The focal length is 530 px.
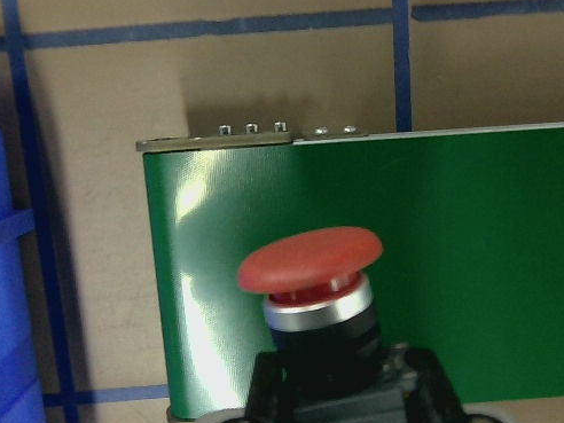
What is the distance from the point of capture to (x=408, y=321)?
0.954 feet

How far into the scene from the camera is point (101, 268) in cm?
36.4

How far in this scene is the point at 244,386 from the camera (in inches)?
11.87

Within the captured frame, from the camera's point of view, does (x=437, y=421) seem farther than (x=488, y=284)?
No

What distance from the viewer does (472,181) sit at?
27.4 centimetres

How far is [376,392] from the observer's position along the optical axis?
0.130m

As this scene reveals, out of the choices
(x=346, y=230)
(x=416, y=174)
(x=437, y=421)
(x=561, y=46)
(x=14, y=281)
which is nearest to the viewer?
(x=437, y=421)

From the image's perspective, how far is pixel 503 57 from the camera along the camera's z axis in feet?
1.063

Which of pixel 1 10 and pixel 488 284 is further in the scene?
pixel 1 10

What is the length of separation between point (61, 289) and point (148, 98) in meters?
0.142

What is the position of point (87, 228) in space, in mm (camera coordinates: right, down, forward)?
(-127, 11, 358)

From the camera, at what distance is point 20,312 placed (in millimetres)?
356

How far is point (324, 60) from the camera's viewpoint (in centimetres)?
32.9

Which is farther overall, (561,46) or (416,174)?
(561,46)

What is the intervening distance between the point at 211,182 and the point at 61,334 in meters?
0.178

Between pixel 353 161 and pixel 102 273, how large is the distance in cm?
19.3

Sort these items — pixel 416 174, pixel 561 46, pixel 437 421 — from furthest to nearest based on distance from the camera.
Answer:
1. pixel 561 46
2. pixel 416 174
3. pixel 437 421

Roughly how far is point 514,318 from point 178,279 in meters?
0.184

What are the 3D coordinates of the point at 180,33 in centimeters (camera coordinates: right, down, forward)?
(-6.3, -11.0, 32.9)

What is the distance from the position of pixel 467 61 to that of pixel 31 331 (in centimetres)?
33.8

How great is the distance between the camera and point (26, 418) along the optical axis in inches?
14.09

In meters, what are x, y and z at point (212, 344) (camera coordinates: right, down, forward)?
(-0.038, 0.073, 0.297)

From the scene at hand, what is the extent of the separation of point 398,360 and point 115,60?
267 mm
